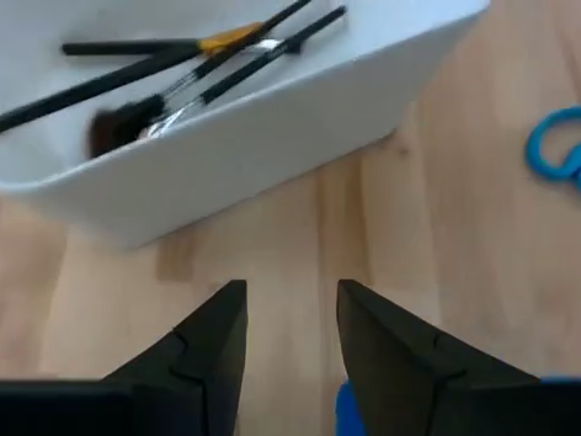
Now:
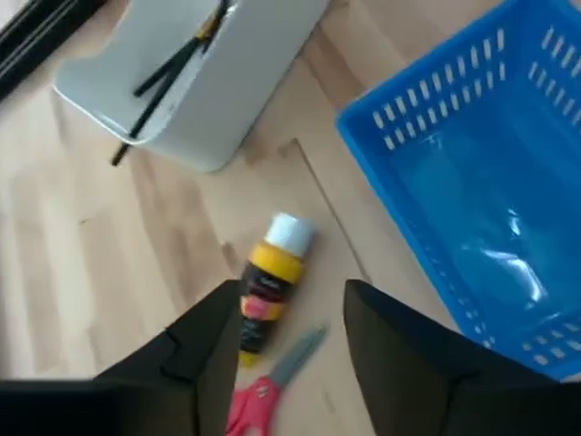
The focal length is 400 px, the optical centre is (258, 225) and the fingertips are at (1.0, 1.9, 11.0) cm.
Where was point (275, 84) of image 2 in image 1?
[263, 188]
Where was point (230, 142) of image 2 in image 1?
[158, 226]
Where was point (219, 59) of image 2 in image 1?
[218, 133]
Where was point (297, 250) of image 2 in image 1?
out of view
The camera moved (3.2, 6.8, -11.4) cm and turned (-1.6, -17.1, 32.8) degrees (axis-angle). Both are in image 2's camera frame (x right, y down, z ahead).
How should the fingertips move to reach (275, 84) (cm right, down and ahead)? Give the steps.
Same point in image 1: (263, 188)
Lens distortion: small
With the camera's turn undone = (263, 188) rotated by (1.6, 17.1, -32.8) degrees = (354, 144)
Shift in x = 354 - 275 = 79 px
Pixels from centre = 354 - 258 = 96 px
Depth = (focal length · move right - pixels from centre · move ahead) / shift = (400 · 3.2 - 96 · (-11.4)) / 79 = (1280 - (-1094.4)) / 79 = 2374.4 / 79 = 30.1 cm
Right of the camera = (x - centre x) · depth / focal length = (275 - 258) · 30.1 / 400 = 1.3 cm
Down from the camera = (y - centre y) · depth / focal length = (84 - 225) · 30.1 / 400 = -10.6 cm
Offset = (right, down, depth) - fingertips = (1.3, -10.6, 30.1) - (1.0, 1.9, 11.0) = (0.3, -12.5, 19.1) cm
Between the fingers? no
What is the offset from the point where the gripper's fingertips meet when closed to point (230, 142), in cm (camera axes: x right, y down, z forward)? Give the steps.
Same point in image 1: (158, 226)
Lens distortion: small
With the camera's turn undone = (158, 226) rotated by (1.6, 17.1, -32.8) degrees = (286, 235)
Shift in y = 235 - 142 = 93 px
Pixels from centre = 235 - 225 = 10 px
Depth = (focal length · move down - pixels from centre · move ahead) / shift = (400 · 6.8 - 10 · (-11.4)) / 93 = (2720 - (-114)) / 93 = 2834 / 93 = 30.5 cm
Right of the camera = (x - centre x) · depth / focal length = (230 - 258) · 30.5 / 400 = -2.1 cm
Down from the camera = (y - centre y) · depth / focal length = (142 - 225) · 30.5 / 400 = -6.3 cm
Offset = (right, down, depth) - fingertips = (-2.1, -6.3, 30.5) - (1.0, 1.9, 11.0) = (-3.1, -8.2, 19.5) cm
Between the fingers? no
